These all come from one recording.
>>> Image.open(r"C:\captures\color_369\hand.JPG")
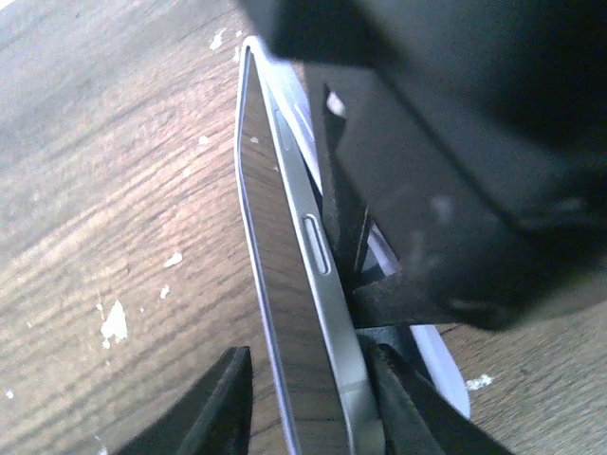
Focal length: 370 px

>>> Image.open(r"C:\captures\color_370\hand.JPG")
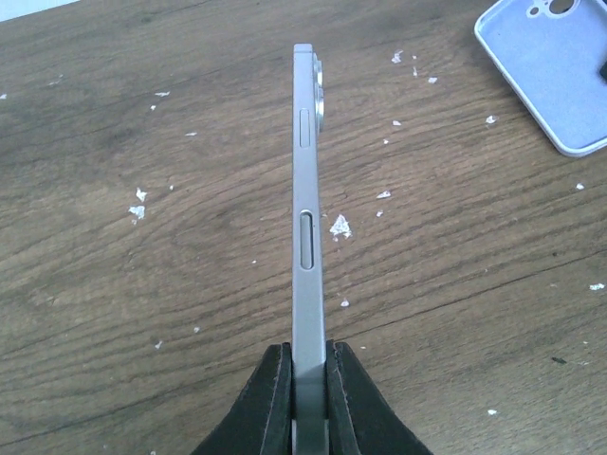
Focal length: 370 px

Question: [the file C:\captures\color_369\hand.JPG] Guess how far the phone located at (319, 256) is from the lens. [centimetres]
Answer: 9.0

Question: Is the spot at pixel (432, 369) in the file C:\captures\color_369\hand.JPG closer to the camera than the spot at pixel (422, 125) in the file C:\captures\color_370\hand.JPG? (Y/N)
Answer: Y

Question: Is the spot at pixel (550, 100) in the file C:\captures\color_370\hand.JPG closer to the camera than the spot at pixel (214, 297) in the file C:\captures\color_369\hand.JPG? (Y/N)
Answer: N

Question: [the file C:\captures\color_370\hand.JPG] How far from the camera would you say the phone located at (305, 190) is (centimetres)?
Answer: 10.7

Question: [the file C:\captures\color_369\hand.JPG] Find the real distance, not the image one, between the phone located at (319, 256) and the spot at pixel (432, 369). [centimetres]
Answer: 3.5

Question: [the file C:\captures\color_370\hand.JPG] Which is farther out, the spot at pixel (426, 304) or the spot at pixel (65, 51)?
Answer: spot at pixel (65, 51)

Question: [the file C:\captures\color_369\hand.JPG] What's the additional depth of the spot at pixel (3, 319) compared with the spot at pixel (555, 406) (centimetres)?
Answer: 9.4

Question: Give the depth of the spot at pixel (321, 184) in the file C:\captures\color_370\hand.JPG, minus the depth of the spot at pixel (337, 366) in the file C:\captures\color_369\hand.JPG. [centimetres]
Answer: 21.6

